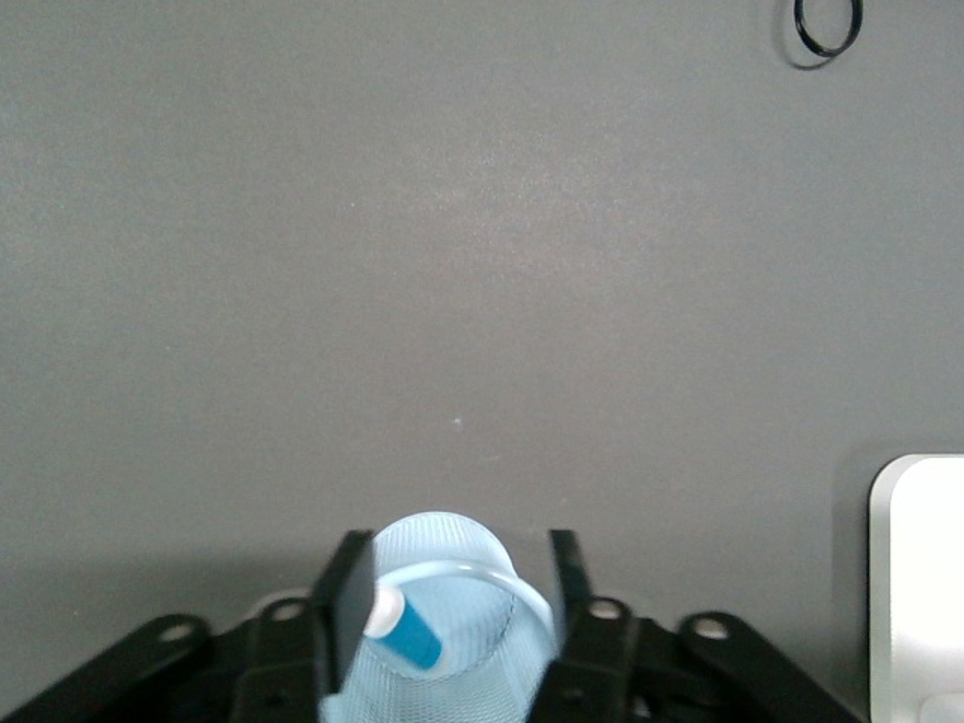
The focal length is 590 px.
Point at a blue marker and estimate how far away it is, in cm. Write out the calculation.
Pixel: (396, 625)
Endpoints: (391, 651), (417, 610)
Size in the image = sqrt((417 - 391)^2 + (651 - 610)^2) = 49 px
True size: about 1.5 cm
Distance from the camera = focal length * true size / size in the image = 590 * 1.5 / 49 = 18.1 cm
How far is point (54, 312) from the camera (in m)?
0.260
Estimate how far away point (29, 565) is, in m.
0.257
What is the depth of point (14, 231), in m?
0.258
